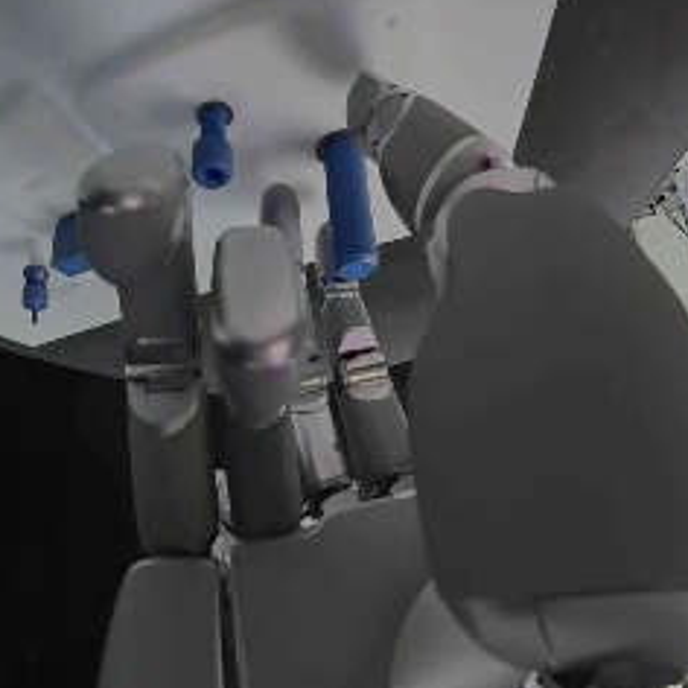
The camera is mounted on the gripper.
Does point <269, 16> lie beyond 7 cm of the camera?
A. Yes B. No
A
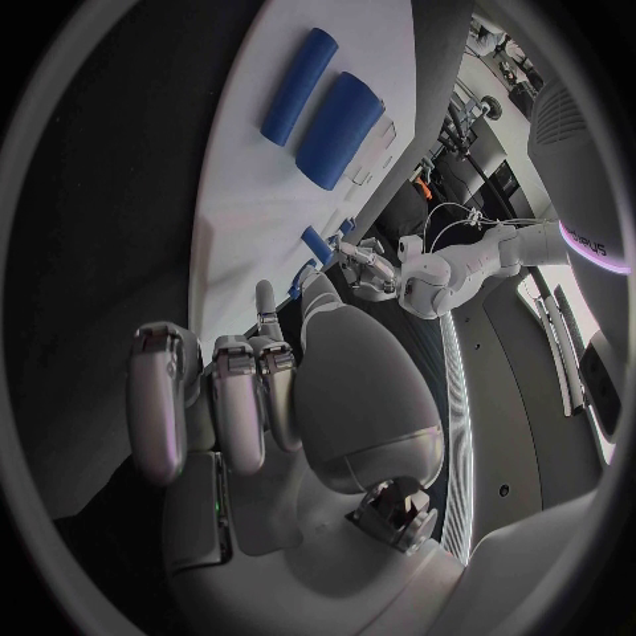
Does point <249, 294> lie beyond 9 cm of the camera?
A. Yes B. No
A
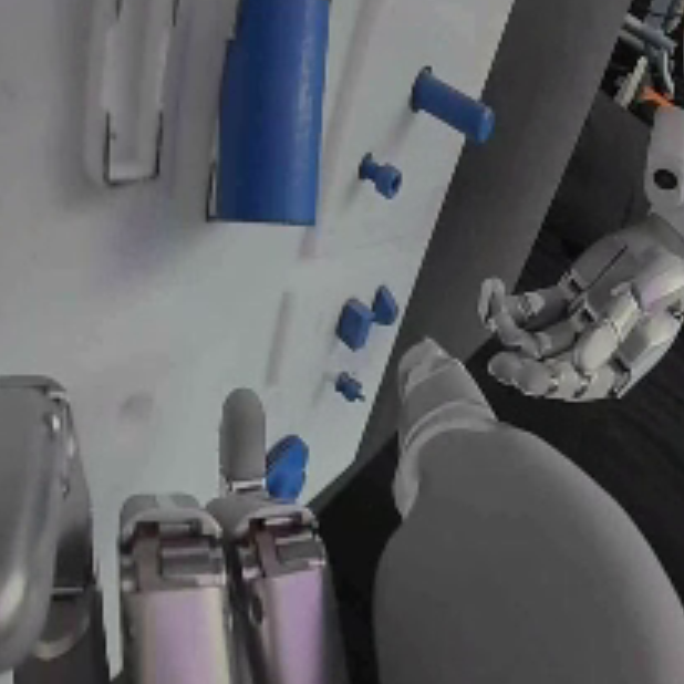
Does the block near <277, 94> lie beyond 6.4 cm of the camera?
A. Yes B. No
A
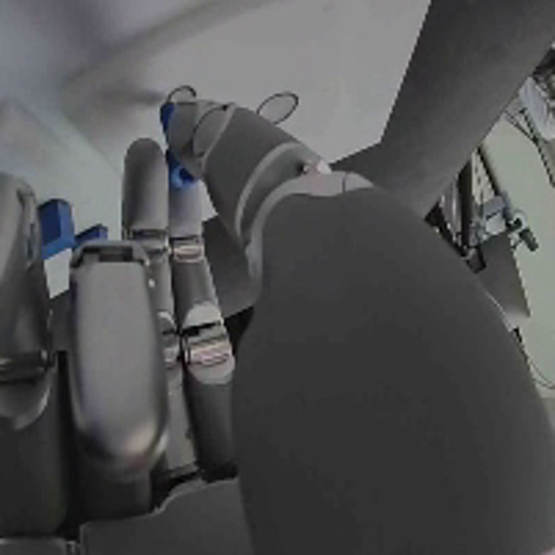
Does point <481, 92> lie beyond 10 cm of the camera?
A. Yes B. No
A
